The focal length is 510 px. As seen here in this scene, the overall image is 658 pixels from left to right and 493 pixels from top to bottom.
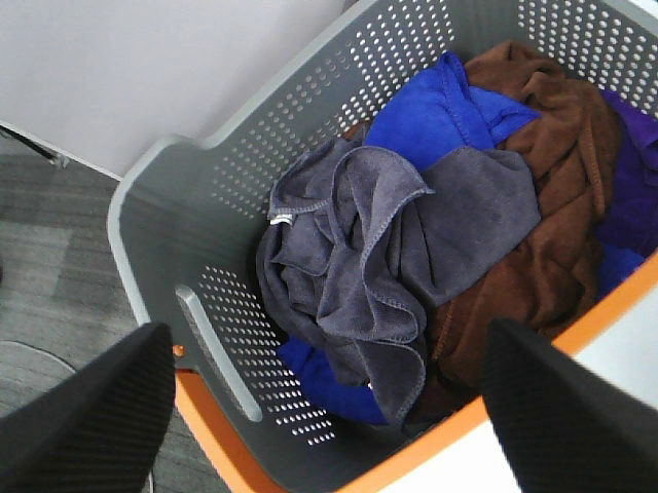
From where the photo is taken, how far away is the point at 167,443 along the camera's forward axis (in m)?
1.43

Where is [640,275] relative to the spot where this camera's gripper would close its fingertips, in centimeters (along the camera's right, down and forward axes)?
(14.1, -0.8, 11.0)

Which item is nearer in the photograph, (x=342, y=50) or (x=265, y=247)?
(x=342, y=50)

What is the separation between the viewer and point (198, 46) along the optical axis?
39.7 centimetres

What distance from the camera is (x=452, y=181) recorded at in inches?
14.35

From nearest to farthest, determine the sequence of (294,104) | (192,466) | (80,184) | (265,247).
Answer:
1. (294,104)
2. (265,247)
3. (192,466)
4. (80,184)

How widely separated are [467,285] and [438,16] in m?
0.23

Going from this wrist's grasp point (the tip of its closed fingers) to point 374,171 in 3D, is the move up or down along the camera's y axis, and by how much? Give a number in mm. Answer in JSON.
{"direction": "up", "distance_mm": 71}

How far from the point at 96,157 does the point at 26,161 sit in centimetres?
183.7

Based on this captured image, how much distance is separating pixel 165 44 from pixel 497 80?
0.26 meters

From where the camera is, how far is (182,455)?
1.40 m

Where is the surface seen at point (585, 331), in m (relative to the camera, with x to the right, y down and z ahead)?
(0.117, 0.049, 0.233)

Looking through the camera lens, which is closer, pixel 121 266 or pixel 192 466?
pixel 121 266

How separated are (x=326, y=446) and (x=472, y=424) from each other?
15.8 centimetres

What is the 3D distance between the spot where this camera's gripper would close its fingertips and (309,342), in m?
0.31

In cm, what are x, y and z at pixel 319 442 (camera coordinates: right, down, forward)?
(-0.6, 15.6, 36.5)

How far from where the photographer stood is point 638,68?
36.1 cm

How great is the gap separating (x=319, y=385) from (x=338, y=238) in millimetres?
121

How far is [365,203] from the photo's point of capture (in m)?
0.38

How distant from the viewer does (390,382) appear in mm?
356

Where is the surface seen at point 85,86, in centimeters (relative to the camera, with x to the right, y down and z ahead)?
(-15.5, -8.9, 33.0)

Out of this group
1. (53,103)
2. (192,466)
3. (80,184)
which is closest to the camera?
(53,103)

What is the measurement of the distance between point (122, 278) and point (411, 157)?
244 mm

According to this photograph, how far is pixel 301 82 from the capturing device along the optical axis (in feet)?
1.31

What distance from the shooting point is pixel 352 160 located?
1.256 feet

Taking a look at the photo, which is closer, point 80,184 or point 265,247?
point 265,247

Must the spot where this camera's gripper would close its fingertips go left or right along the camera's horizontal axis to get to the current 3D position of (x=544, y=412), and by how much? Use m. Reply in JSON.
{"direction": "right", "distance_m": 0.040}
